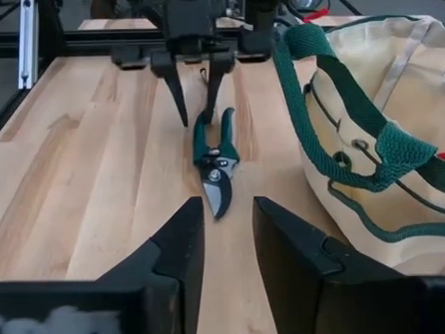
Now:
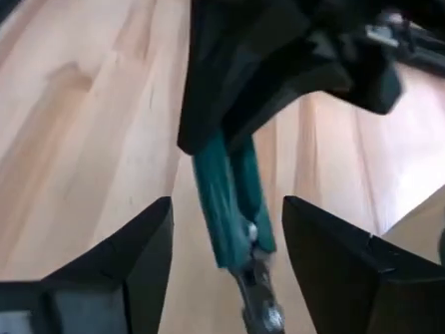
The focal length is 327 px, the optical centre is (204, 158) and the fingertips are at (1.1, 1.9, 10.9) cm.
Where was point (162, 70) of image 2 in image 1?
[127, 105]
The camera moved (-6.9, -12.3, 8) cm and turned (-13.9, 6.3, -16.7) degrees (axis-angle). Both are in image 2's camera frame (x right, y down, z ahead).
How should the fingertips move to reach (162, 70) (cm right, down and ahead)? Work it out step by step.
In image 1: (127, 105)
Lens distortion: small
With the camera's turn undone = (127, 105) rotated by (13.9, -6.3, 16.7) degrees = (113, -12)
Disparity in y = -12 - 70 = -82 px
Pixels from centre = -12 - 158 = -170 px
Depth = (focal length * move down - pixels from centre * move ahead) / disparity = (327 * (-12.3) - (-170) * 8) / (-82) = (-4022.1 - (-1360)) / (-82) = -2662.1 / (-82) = 32.5 cm
Right of the camera = (x - centre x) * depth / focal length = (162 - 204) * 32.5 / 327 = -4.2 cm
Down from the camera = (y - centre y) * depth / focal length = (70 - 158) * 32.5 / 327 = -8.7 cm
Offset = (right, down, depth) - fingertips = (-4.2, -8.7, 32.5) - (1.1, 1.9, 10.9) = (-5.3, -10.6, 21.6) cm
Is that point where the fingertips would close? no
